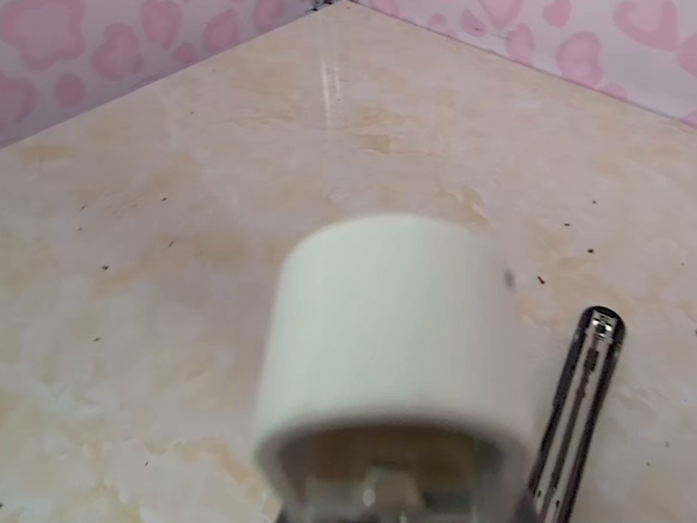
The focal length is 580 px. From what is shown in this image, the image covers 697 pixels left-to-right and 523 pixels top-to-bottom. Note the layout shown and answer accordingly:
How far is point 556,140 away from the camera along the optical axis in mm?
524

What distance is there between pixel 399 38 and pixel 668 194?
0.370 metres

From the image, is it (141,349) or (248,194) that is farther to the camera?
(248,194)

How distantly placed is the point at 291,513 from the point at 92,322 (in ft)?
1.284

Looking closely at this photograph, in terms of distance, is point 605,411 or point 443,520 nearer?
point 443,520

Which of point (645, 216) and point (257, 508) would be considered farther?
point (645, 216)

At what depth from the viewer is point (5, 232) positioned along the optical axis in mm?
485

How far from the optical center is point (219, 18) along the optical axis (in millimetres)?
761

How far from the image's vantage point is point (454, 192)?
0.483 metres

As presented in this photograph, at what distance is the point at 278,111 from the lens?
0.587 m

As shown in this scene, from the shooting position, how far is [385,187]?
493 mm

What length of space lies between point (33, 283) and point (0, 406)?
98 mm

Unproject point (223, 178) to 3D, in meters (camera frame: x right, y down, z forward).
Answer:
(-0.108, -0.071, 0.518)

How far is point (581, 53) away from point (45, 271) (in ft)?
1.822

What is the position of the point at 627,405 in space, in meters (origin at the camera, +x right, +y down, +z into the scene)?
(0.168, 0.079, 0.342)

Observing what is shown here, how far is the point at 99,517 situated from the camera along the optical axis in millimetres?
329

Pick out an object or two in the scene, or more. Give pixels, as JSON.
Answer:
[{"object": "small white stapler", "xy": [384, 327]}]

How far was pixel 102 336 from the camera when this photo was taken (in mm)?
408
